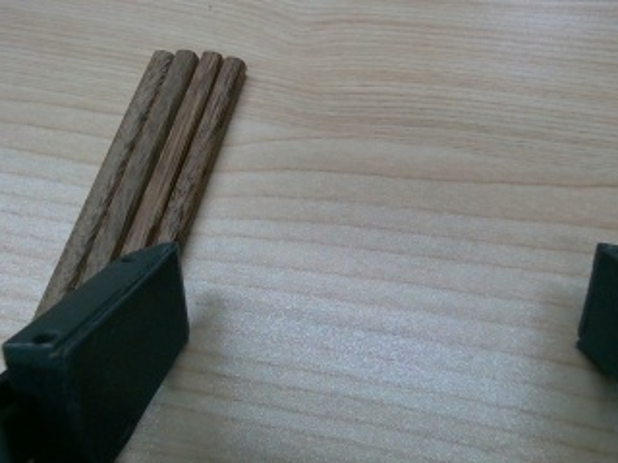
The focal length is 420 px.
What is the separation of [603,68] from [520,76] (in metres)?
0.028

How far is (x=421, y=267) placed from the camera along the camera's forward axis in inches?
4.07

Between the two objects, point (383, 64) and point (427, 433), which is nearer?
point (427, 433)

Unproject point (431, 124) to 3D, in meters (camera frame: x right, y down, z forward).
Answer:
(0.037, -0.032, 0.123)

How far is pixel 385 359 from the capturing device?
94mm

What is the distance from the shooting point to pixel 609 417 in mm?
84

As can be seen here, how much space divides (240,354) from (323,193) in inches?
1.83

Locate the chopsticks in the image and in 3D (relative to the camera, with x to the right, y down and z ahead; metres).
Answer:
(163, 168), at (-0.038, -0.017, 0.115)

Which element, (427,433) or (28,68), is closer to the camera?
(427,433)

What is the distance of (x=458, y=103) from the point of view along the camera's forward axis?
0.414 feet

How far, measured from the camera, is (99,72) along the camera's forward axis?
14.3 centimetres

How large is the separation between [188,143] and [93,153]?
0.030 m

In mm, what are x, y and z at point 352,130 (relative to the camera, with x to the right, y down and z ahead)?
(13, -30, 124)

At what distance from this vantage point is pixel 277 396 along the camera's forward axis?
93mm

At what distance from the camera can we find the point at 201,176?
116 mm

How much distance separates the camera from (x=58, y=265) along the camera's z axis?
0.343 feet

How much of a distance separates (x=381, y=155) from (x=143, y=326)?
7.8 cm

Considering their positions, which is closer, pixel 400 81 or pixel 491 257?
pixel 491 257
